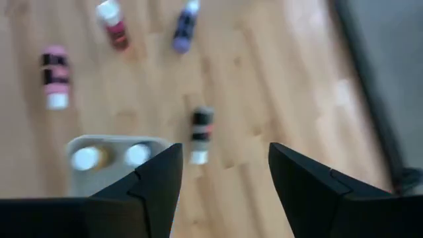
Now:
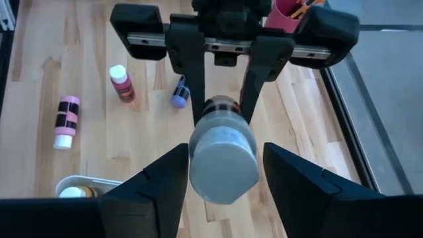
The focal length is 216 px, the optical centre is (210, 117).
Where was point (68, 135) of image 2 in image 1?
[62, 93]
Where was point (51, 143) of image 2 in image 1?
[42, 102]
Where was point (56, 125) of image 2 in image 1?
[45, 83]
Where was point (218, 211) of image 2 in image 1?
[235, 157]
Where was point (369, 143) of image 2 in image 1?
hidden
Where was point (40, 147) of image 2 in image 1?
[31, 109]
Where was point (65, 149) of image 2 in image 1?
[61, 109]
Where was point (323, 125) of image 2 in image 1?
[334, 62]
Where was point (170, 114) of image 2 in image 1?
[174, 60]
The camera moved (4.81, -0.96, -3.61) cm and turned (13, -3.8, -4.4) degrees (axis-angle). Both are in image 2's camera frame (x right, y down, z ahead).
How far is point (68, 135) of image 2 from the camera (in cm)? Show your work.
Match in image 1: (62, 93)
Lens distortion: small
Corrected for the turn = (62, 93) rotated by (-13, 3.8, 4.4) degrees = (83, 132)
Shift in x = 83 - 68 = 15 px
Pixels from centre = 83 - 210 = -127 px
Depth = (focal length * move right - pixels from centre * move ahead) / shift = (216 * 4.81 - (-127) * (-3.61)) / 15 = (1038.96 - 458.47) / 15 = 580.49 / 15 = 38.7 cm
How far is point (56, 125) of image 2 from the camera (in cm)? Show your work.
Match in image 1: (45, 83)
Lens distortion: small
Corrected for the turn = (45, 83) rotated by (-13, 3.8, 4.4) degrees = (70, 121)
Shift in x = 70 - 56 = 14 px
Pixels from centre = 70 - 210 = -140 px
Depth = (focal length * move right - pixels from centre * move ahead) / shift = (216 * 4.81 - (-140) * (-3.61)) / 14 = (1038.96 - 505.4) / 14 = 533.56 / 14 = 38.1 cm
